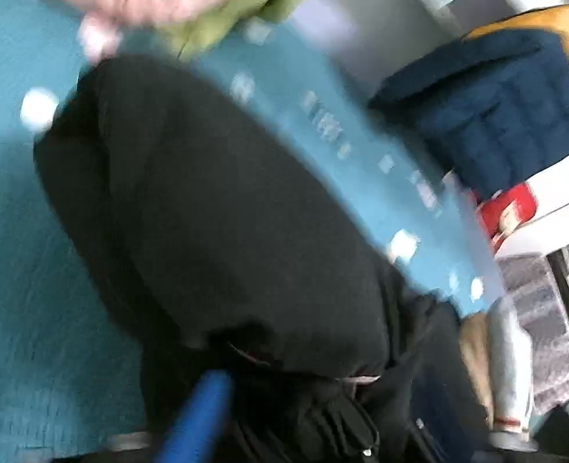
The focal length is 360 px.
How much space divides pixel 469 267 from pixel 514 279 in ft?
0.63

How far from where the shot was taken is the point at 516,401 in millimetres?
465

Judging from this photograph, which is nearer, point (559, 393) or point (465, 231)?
point (559, 393)

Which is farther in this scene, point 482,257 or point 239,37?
point 482,257

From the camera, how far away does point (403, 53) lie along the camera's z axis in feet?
3.56

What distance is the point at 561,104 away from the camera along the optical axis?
81.7cm

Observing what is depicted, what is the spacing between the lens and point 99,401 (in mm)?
220

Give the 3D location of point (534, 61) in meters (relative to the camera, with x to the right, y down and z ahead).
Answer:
(0.639, -0.484, 0.708)

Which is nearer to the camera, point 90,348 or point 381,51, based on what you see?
point 90,348

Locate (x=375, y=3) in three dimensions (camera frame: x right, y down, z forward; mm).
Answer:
(262, -738, 954)

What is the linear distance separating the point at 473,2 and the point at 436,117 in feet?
1.49

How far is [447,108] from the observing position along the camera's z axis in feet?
2.84

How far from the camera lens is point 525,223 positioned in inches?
66.58

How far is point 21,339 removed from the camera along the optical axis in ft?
0.66

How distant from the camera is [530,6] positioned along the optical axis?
76.1 cm

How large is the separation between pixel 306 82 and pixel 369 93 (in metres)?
0.47

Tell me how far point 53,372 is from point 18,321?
0.150ft
